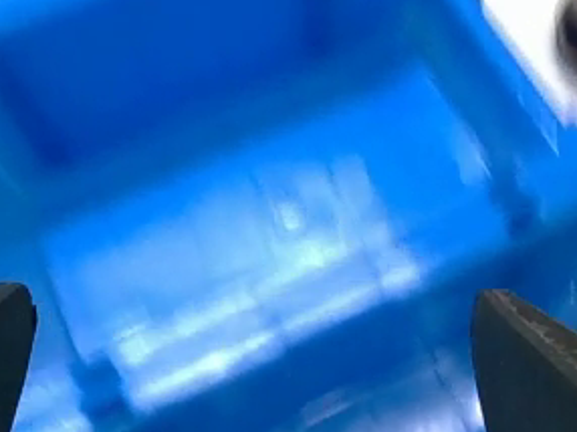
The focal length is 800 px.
Q1. Give me the depth of point (483,65). Use cm.
A1. ~34.2 centimeters

Q2. Can you estimate how far point (416,3) is from point (483,65)? Use cm.
A2. ~5.4 centimeters

Q3. Compute the norm of the vector from point (428,406) to point (335,233). Use cm.
A3. ~8.7 centimeters

Q4. Give the 3D distance separating point (303,132) and point (107,156). Use cm.
A4. ~9.5 centimeters

Q5. Range to point (253,174)? Use cm.
A5. ~37.7 centimeters

Q6. Give me the range from the camera to point (428,406). Use cm.
A6. ~32.7 centimeters

Q7. What's the depth of point (303,132) in this frame? Use cm.
A7. ~38.4 centimeters

Q8. depth from camera for point (107,156)
Use cm.
A8. ~37.9 centimeters

